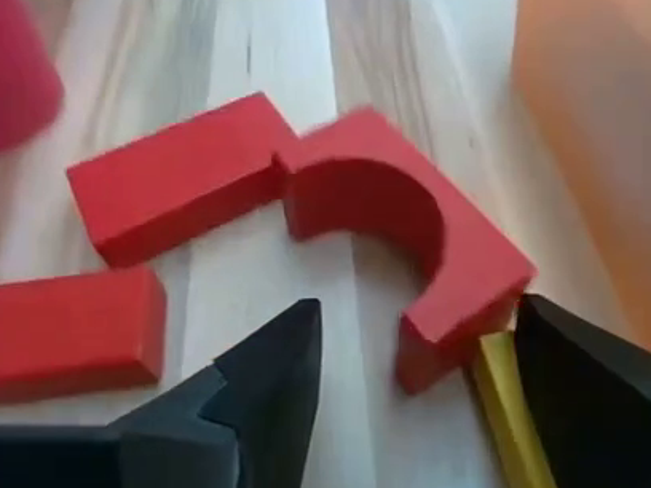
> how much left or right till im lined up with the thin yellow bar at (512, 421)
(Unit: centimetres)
Around 1.7 cm right.
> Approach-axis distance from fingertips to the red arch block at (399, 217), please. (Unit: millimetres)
About 28 mm, forward only.
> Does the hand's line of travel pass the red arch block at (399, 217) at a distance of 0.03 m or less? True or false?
True.
